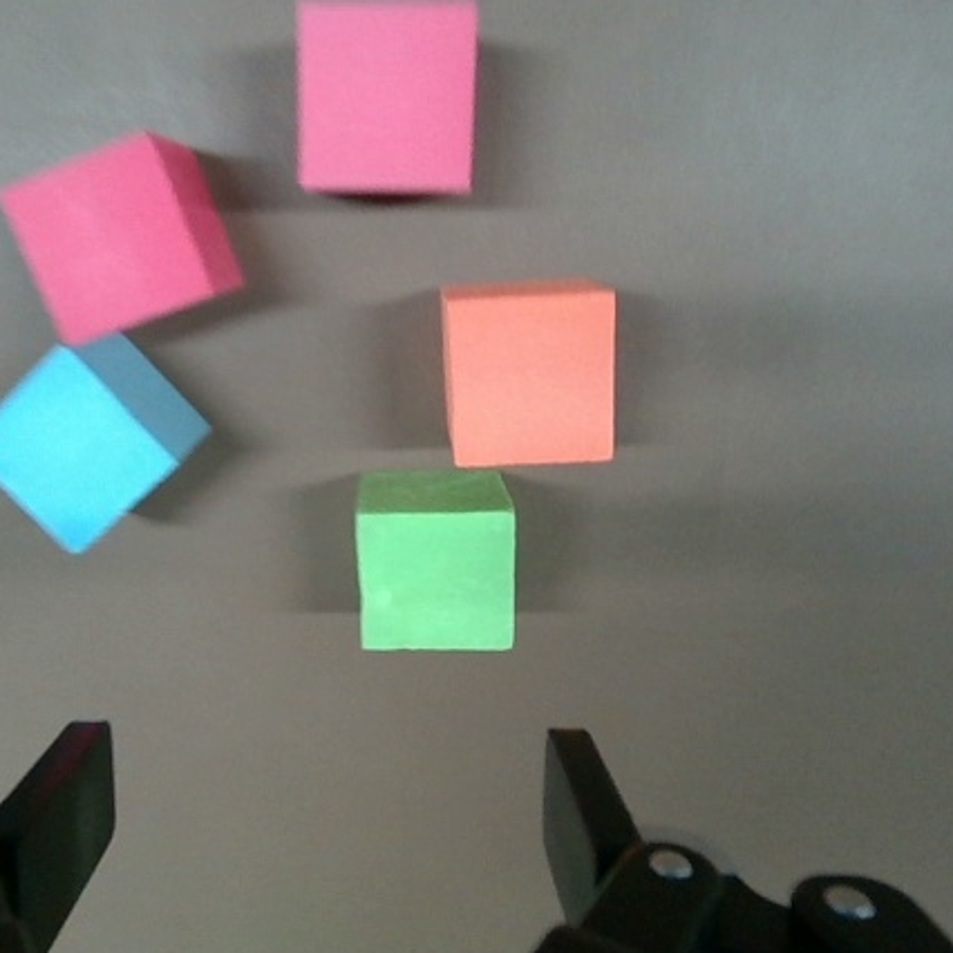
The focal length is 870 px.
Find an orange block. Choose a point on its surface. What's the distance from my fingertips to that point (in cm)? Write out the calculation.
Where the fingertips would meet: pixel (328, 782), depth ~ 16.4 cm
Orange block: pixel (526, 343), depth ~ 31.5 cm
Ahead = object depth - fingertip depth = 31.5 - 16.4 = 15.1 cm
Right of the fingertips ~ 6.2 cm
Down from the fingertips ~ -10.3 cm
Straight-line distance = sqrt(ahead**2 + right**2 + down**2) = sqrt(15.1**2 + 6.2**2 + (-10.3)**2) = 19.3 cm
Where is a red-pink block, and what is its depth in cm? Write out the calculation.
Position in the image: (119, 231)
Edges: (31, 273), (212, 200)
Apparent size = sqrt((212 - 31)**2 + (273 - 200)**2) = 195 px
Real size ~ 7.5 cm
Depth = focal length * real size / apparent size = 870 * 7.5 / 195 = 33.5 cm
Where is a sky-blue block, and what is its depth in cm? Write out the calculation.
Position in the image: (95, 428)
Edges: (17, 505), (155, 367)
Apparent size = sqrt((155 - 17)**2 + (505 - 367)**2) = 195 px
Real size ~ 8.0 cm
Depth = focal length * real size / apparent size = 870 * 8.0 / 195 = 35.7 cm
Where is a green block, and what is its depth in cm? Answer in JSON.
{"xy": [432, 529], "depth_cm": 33.5}
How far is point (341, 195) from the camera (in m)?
0.359
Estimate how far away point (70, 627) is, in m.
0.415
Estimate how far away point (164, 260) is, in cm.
30.9
